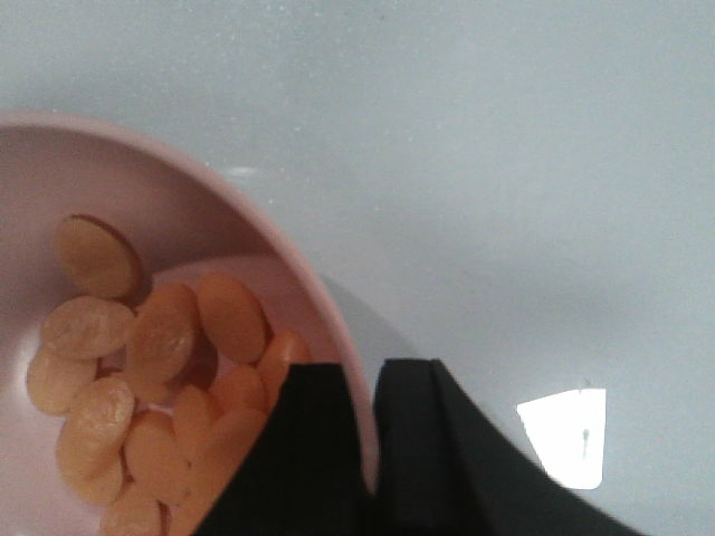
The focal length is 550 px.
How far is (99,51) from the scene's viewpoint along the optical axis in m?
0.16

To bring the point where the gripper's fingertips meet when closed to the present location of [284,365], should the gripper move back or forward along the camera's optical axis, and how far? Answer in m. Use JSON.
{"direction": "forward", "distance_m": 0.033}

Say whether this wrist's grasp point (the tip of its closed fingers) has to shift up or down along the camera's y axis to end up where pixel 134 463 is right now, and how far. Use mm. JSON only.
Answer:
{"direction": "down", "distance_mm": 28}

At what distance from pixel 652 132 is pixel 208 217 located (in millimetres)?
119

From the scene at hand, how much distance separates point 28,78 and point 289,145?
0.08m

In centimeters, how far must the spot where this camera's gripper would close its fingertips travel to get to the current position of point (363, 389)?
1.9

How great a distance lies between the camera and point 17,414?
0.17 metres

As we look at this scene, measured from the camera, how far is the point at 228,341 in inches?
6.19

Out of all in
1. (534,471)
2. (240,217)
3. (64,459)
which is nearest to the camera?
(534,471)

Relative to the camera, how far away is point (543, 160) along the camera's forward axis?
0.15 meters

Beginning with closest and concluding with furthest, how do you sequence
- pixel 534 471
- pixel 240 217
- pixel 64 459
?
1. pixel 534 471
2. pixel 240 217
3. pixel 64 459

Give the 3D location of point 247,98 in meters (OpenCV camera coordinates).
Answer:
(-0.031, -0.046, 0.161)

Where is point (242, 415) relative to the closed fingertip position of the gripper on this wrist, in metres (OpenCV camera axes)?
(-0.033, 0.011, 0.032)

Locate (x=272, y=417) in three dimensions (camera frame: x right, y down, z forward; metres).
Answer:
(-0.014, 0.027, 0.093)

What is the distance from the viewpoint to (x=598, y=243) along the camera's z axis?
0.496 ft

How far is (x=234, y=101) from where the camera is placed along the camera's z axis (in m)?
0.16

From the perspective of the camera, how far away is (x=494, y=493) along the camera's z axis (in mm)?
73

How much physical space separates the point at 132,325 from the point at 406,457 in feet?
0.34

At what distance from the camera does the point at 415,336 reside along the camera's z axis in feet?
0.53

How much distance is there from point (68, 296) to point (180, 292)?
3.3 centimetres

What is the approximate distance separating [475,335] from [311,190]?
0.207 feet

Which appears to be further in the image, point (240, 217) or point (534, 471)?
point (240, 217)

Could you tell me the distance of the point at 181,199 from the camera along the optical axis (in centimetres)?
13.4

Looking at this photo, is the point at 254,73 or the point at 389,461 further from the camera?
the point at 254,73

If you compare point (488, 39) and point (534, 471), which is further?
point (488, 39)

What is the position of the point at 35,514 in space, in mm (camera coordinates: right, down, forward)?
(-92, 75, 160)

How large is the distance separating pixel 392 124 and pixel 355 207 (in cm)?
2.6
